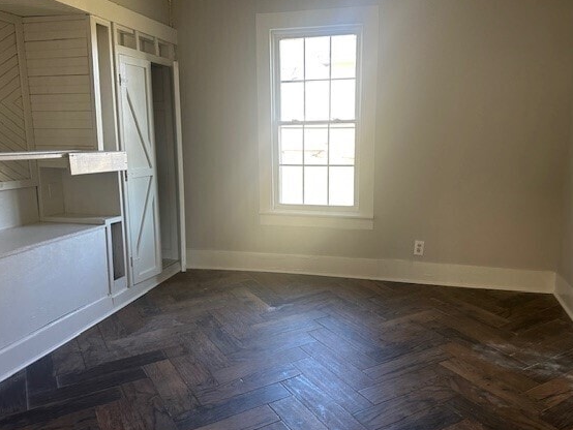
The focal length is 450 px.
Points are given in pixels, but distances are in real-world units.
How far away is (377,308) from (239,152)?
1852mm

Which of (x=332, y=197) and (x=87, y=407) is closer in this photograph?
(x=87, y=407)

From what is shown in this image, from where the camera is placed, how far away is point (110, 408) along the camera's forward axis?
7.27 ft

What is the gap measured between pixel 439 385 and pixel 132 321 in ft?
6.75

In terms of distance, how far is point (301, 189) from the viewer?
4140 mm

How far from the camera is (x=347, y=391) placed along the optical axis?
7.59 feet

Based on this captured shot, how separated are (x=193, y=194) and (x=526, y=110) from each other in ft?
9.66

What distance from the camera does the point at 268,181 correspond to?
414cm

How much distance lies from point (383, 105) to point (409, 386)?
7.52 ft

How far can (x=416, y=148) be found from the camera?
3.76 meters

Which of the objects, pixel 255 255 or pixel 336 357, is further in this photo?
pixel 255 255

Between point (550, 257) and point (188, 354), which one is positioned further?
point (550, 257)

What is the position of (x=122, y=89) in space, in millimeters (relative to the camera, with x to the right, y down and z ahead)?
(-1204, -924, 3339)

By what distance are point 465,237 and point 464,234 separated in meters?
0.03

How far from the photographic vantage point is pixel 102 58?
10.6 ft

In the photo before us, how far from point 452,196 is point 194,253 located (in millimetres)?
2425

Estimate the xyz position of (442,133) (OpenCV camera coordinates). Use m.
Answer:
(1.27, -0.67, 3.68)

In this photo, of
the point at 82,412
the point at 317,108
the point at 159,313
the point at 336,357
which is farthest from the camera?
the point at 317,108

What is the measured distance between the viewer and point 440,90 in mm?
3634

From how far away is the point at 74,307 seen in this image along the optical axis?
3.00m

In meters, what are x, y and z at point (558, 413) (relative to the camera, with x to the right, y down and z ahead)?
(1.26, 0.92, 2.10)

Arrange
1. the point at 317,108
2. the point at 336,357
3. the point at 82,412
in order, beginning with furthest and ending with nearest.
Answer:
the point at 317,108, the point at 336,357, the point at 82,412

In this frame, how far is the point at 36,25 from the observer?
3107 millimetres
